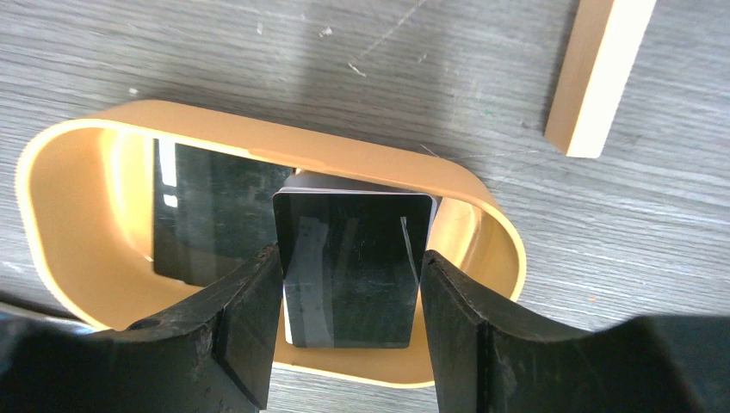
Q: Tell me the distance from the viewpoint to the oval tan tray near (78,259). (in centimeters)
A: About 16 cm
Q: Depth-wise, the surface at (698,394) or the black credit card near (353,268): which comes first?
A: The surface at (698,394)
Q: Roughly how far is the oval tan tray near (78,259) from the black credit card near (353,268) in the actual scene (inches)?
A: About 5 in
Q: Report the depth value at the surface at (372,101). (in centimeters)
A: About 15 cm
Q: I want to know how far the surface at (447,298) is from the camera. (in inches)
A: About 4 in
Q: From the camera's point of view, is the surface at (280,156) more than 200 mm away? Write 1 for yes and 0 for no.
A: 0
